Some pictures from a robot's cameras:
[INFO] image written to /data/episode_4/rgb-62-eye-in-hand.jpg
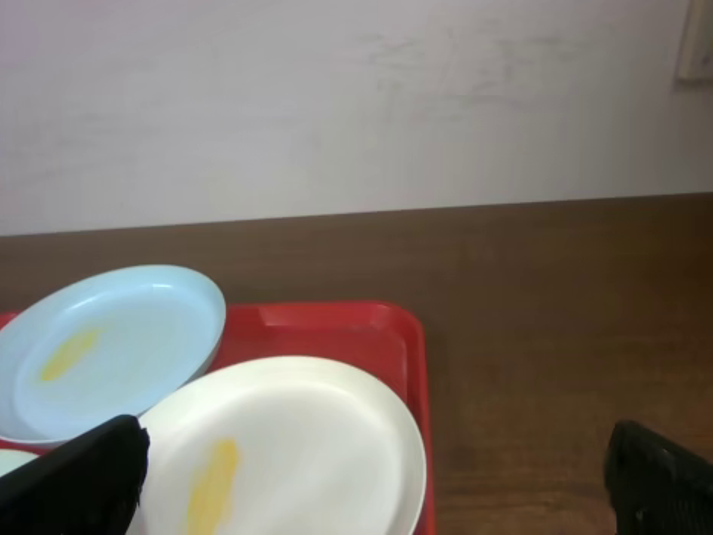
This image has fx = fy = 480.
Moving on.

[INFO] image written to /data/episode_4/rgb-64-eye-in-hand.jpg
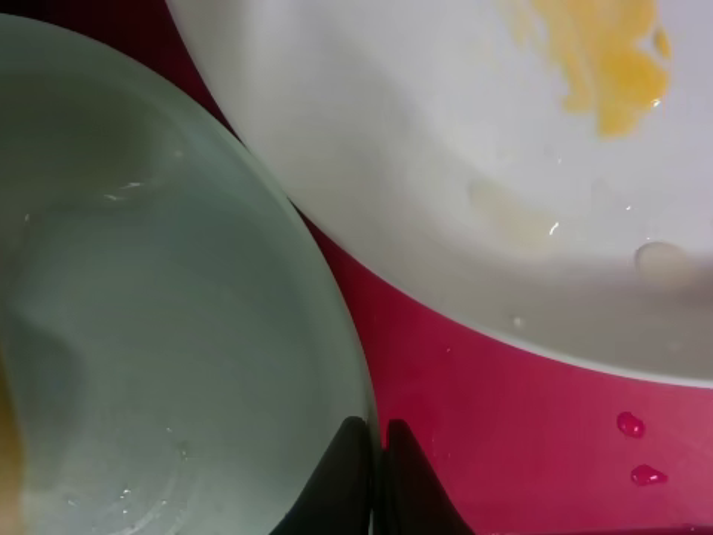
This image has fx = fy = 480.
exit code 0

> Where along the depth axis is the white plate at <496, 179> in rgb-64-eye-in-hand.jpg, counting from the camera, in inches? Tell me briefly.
Close to 3.7 inches.
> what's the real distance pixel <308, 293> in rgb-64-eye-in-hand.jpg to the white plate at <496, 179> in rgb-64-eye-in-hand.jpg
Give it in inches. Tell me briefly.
Around 1.8 inches.
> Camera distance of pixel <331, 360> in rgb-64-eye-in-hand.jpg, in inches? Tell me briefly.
Maybe 4.3 inches.
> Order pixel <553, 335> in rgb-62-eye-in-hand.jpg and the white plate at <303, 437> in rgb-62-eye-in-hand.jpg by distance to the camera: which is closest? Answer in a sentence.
The closer one is the white plate at <303, 437> in rgb-62-eye-in-hand.jpg.
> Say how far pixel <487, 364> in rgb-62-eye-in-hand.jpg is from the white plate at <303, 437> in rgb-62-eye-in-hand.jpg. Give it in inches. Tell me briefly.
Straight line: 5.7 inches.
